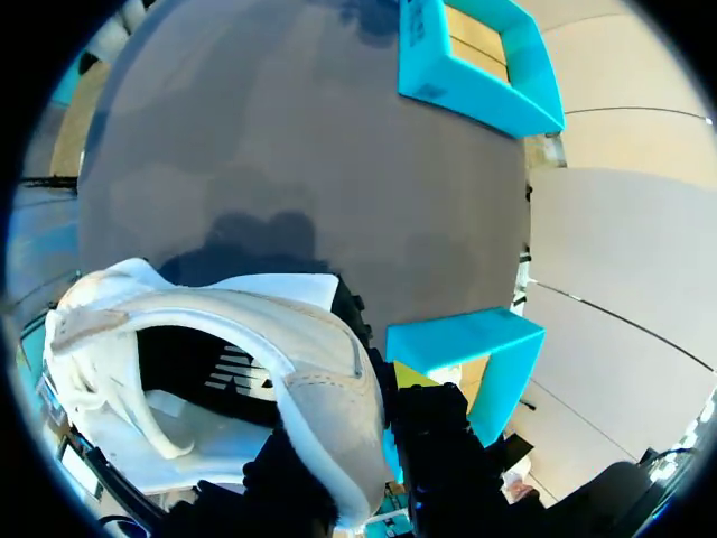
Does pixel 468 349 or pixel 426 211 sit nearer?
pixel 468 349

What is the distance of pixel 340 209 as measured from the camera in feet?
1.09

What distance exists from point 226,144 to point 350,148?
0.19 metres

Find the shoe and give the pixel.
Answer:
(224,325)

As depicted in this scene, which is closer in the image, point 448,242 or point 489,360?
point 448,242

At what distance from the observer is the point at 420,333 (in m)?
0.39

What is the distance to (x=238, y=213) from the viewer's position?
286 millimetres

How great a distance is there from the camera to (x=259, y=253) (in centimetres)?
31.2

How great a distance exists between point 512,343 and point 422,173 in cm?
32.4

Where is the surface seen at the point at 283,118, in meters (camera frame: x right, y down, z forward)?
(-0.131, -0.228, 0.268)

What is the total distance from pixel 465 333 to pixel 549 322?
58.09 inches

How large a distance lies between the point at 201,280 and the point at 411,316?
365 millimetres

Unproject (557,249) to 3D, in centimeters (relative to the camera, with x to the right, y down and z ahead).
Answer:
(120.6, -17.4, 121.1)

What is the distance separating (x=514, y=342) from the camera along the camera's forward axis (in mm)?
343

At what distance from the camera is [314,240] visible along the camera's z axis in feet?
1.09

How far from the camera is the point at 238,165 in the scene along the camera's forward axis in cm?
26.6

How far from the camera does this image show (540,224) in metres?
1.32

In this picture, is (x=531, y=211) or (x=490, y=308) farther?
(x=531, y=211)
